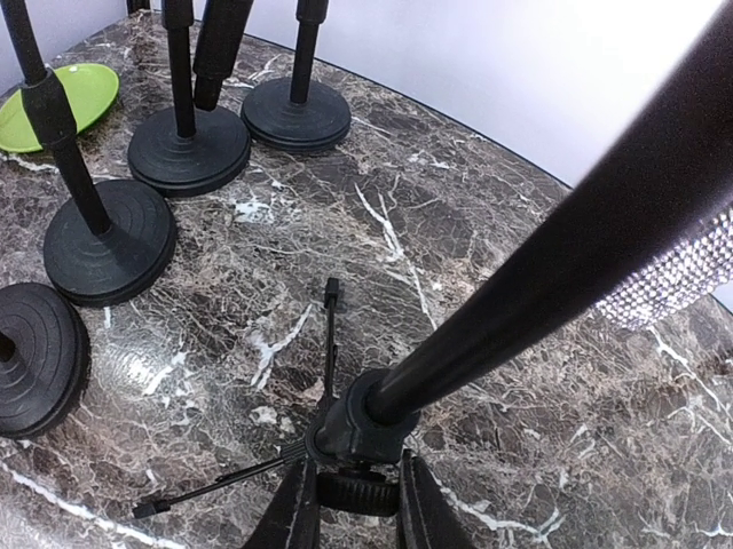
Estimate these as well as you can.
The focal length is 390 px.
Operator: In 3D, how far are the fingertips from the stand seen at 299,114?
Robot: 32.4 cm
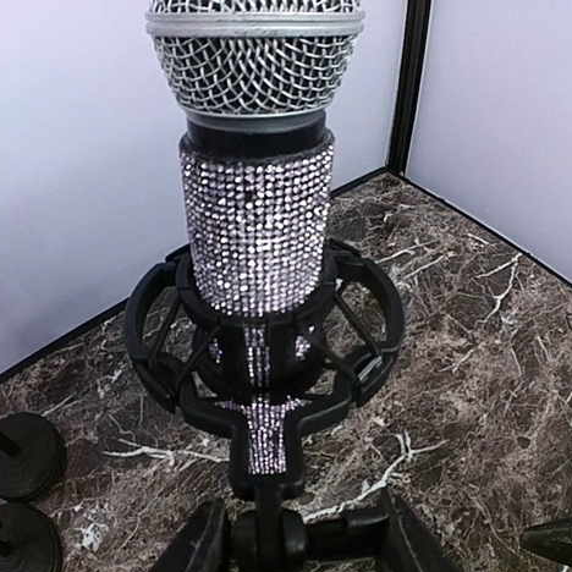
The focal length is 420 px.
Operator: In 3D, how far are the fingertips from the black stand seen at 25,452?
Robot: 41.6 cm
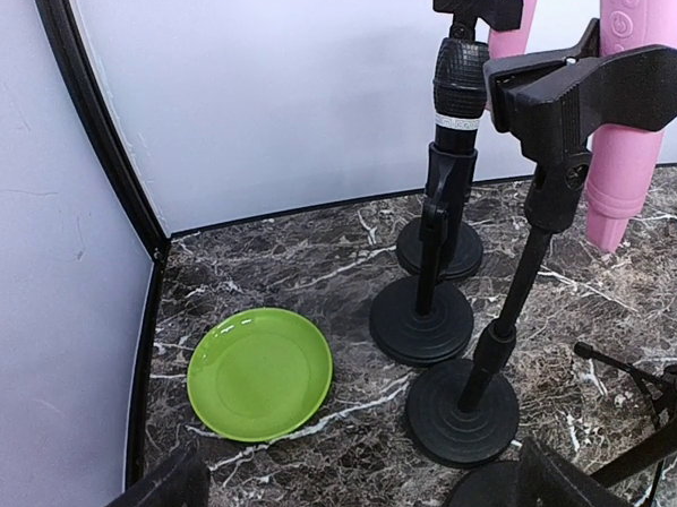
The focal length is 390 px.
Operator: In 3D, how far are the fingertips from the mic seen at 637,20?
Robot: 16.5 cm
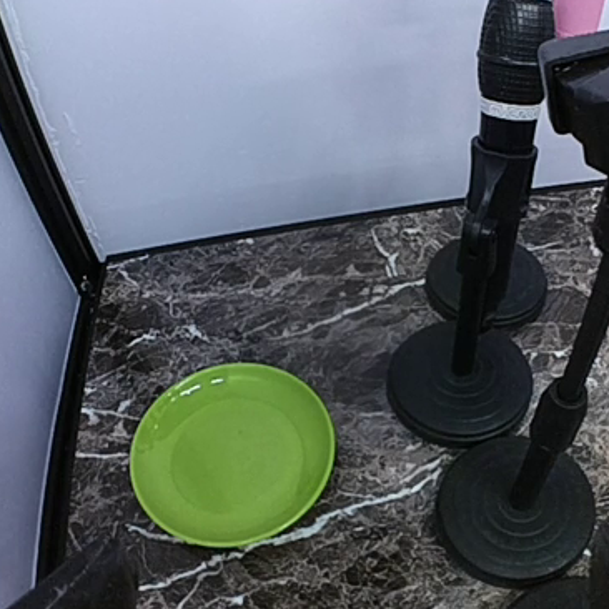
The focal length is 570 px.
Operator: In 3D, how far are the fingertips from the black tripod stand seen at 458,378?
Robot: 33.2 cm
